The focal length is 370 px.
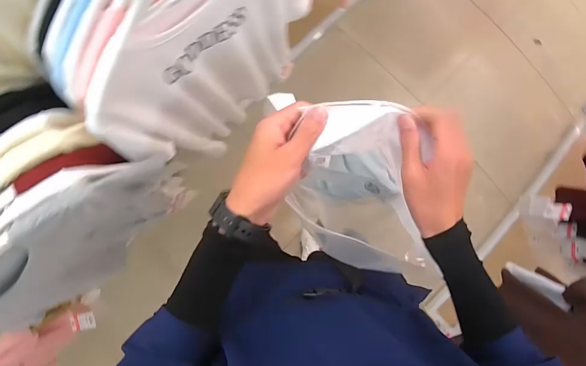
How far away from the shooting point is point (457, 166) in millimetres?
322

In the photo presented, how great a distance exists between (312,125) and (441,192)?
0.14 metres

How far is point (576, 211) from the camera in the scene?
2.567 feet

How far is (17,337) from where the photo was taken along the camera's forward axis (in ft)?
1.98

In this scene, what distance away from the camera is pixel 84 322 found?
0.89 meters

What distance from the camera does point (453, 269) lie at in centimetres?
36.3

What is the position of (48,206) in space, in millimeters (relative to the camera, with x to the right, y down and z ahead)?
(-324, 20, 416)

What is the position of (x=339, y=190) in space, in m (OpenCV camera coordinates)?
(0.087, 0.014, 0.690)

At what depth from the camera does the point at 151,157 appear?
0.59 m

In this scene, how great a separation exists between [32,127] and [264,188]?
39.7 centimetres

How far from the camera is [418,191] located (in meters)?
0.34

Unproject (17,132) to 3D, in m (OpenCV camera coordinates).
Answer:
(-0.411, -0.092, 0.442)

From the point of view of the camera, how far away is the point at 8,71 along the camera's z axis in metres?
0.45

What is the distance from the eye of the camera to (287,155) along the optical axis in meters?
0.34
